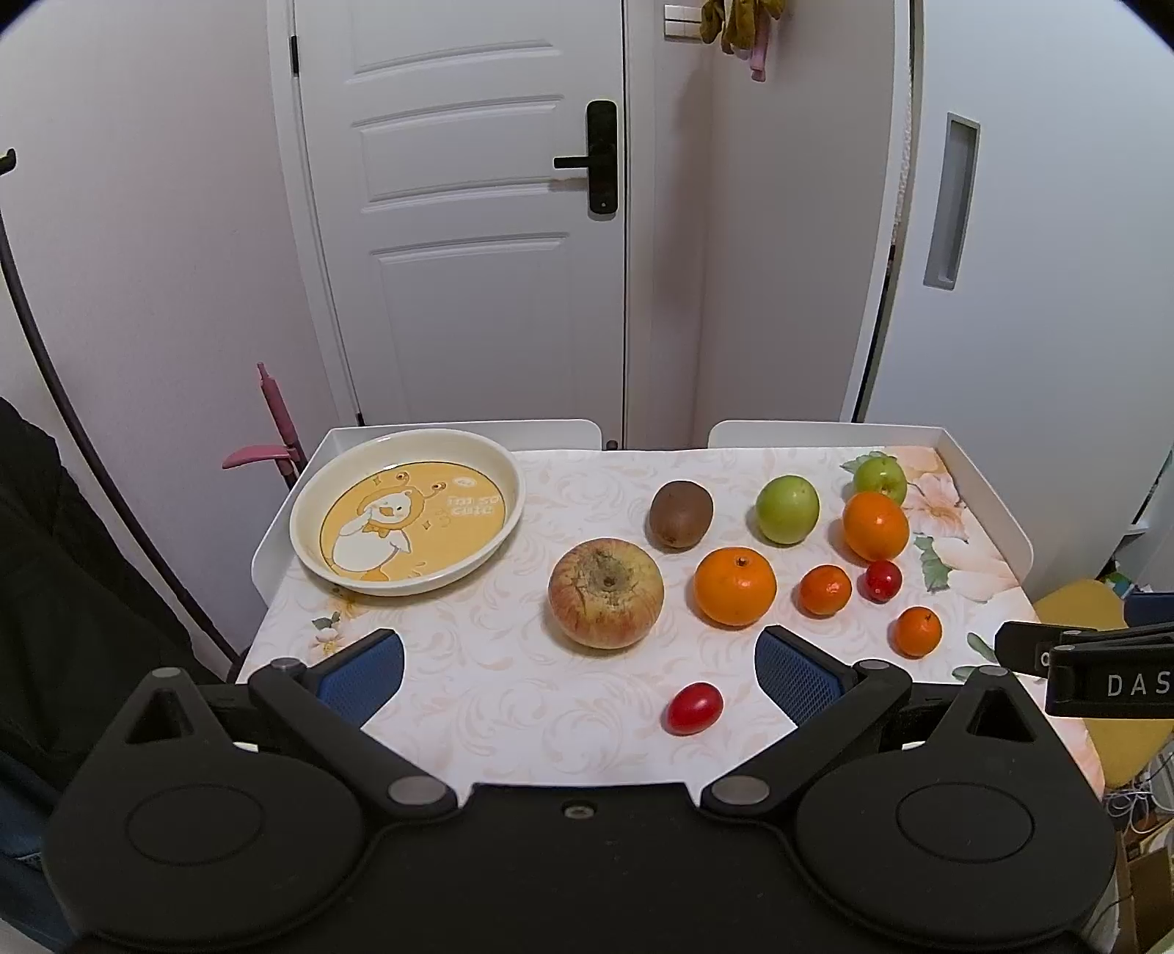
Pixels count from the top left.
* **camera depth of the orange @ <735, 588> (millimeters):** 350
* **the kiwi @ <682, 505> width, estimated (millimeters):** 48
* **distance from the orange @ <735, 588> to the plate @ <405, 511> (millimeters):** 282
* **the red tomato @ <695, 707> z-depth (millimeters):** 298
